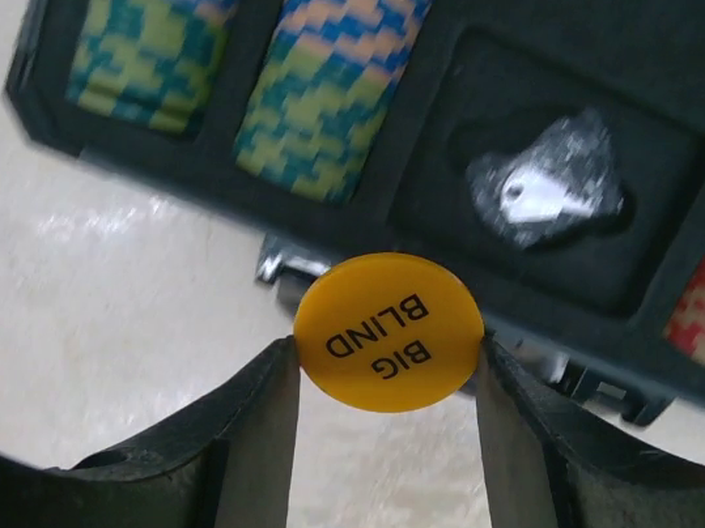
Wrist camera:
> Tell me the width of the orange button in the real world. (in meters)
approx. 0.047m
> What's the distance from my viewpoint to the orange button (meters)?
approx. 0.140m
